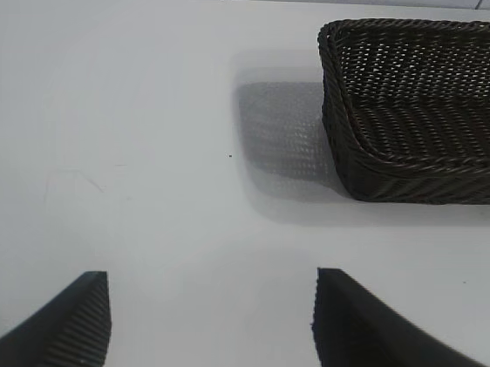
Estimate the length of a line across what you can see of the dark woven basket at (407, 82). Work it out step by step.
Real span ~ 18.6 cm
Edges: (404, 20), (404, 201)
Span in the image = 201 - 20 = 181 px
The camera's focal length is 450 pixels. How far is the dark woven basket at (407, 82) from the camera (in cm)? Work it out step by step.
Depth = focal length * real span / span in the image = 450 * 18.6 / 181 = 46.2 cm
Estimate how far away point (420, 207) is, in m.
0.448
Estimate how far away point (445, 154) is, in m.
0.471
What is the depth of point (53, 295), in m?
0.366
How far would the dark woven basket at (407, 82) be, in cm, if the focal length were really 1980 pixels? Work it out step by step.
Depth = focal length * real span / span in the image = 1980 * 18.6 / 181 = 203.5 cm
